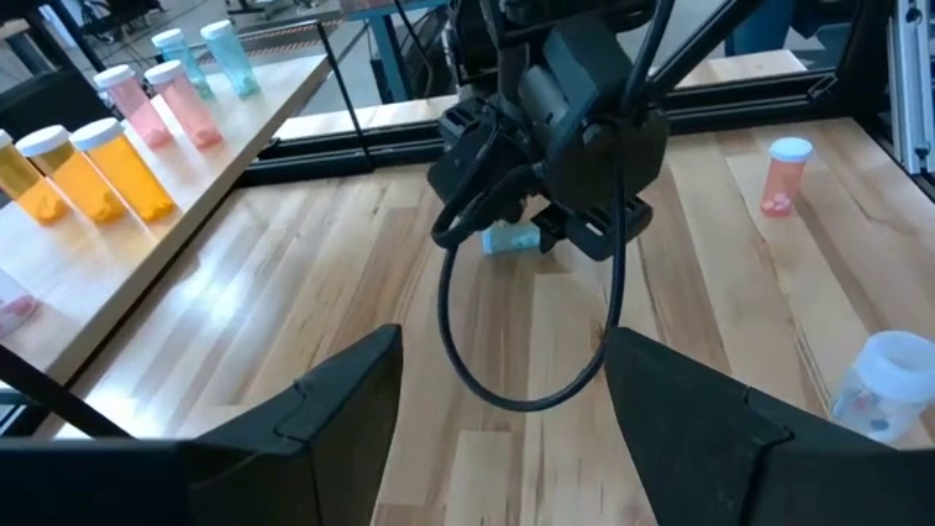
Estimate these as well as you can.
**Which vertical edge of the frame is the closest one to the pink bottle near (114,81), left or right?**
left

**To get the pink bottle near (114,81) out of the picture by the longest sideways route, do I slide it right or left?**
right

